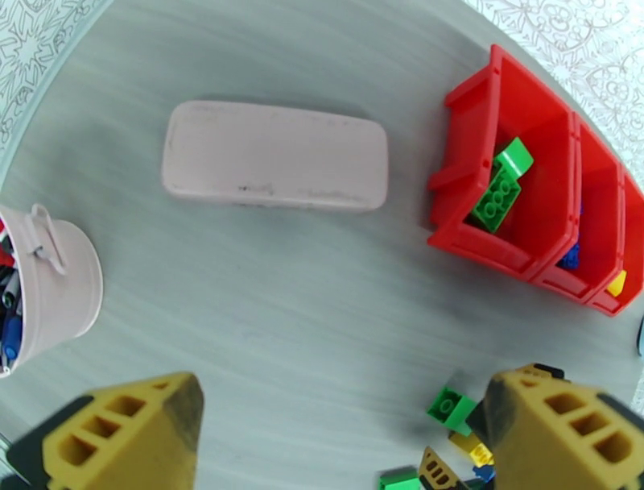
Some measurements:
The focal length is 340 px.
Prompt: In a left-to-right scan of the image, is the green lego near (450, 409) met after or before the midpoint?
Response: after

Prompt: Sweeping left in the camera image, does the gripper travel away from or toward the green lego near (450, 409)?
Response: away from

